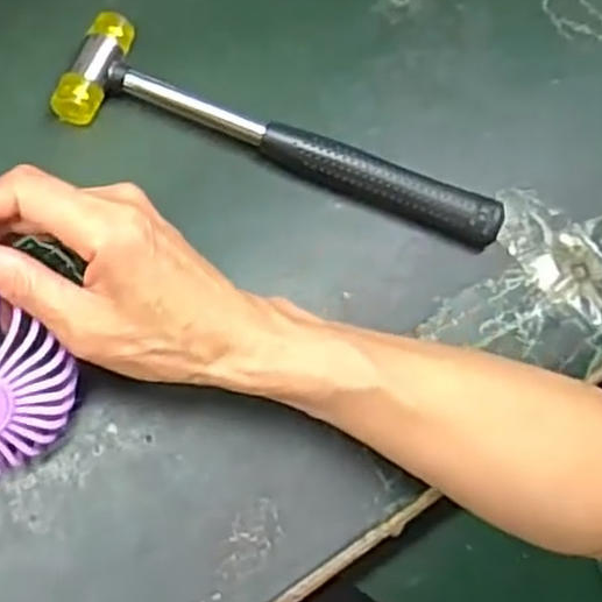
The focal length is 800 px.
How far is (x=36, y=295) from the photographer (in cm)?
30.1

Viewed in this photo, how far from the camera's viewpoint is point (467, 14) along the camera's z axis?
47.8cm

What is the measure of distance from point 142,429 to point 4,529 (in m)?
0.07

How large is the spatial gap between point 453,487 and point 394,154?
18.0 cm

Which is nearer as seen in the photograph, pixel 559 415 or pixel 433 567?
pixel 559 415

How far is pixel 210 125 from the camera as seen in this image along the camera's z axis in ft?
1.37

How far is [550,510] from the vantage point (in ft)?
1.17

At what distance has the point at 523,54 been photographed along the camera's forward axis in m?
0.48

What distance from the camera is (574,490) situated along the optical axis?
35.8cm

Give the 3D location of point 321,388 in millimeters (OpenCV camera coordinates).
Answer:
(7, 34, 339)

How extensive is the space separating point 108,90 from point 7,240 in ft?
0.43

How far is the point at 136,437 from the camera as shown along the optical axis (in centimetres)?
37.7

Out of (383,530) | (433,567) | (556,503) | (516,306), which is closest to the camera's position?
(556,503)

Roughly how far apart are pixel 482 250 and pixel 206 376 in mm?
182

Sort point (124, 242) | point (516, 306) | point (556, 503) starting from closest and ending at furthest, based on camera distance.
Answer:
point (124, 242), point (556, 503), point (516, 306)

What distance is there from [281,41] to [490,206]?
15.1 centimetres

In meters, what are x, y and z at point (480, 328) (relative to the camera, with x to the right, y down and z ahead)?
(0.089, 0.012, 0.428)

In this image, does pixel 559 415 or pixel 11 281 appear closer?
pixel 11 281

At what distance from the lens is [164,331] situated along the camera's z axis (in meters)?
0.31

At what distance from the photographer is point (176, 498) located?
0.37m

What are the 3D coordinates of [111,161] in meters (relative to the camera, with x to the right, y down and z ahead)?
(-0.101, -0.074, 0.414)

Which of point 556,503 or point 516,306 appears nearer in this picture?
point 556,503

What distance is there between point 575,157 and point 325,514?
0.794 feet
